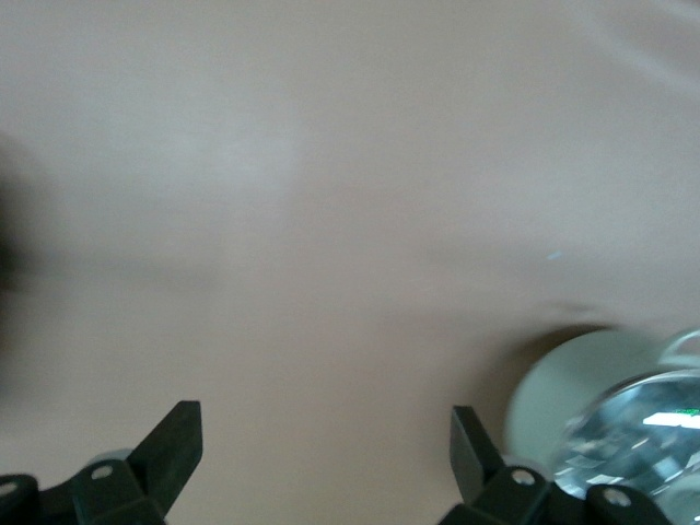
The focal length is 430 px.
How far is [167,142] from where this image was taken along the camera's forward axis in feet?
1.656

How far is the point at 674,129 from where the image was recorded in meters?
0.490

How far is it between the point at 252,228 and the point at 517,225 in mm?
323

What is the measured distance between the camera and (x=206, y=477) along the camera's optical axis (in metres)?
0.571

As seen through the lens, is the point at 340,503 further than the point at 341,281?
Yes

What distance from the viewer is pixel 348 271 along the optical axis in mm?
524

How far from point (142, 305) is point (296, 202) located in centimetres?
23.8

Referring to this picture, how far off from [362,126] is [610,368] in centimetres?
37.1

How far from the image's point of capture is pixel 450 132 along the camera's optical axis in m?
0.496

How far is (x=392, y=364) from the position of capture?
541 millimetres

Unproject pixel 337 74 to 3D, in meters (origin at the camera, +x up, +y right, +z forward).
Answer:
(0.223, -0.019, 0.489)

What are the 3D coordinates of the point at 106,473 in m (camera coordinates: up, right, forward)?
(-0.051, -0.061, 0.104)

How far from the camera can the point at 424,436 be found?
0.555 meters

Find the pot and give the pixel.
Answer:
(622, 439)

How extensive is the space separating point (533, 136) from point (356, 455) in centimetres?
45.9

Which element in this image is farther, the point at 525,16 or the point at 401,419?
the point at 401,419

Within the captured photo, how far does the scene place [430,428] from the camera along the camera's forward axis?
553mm
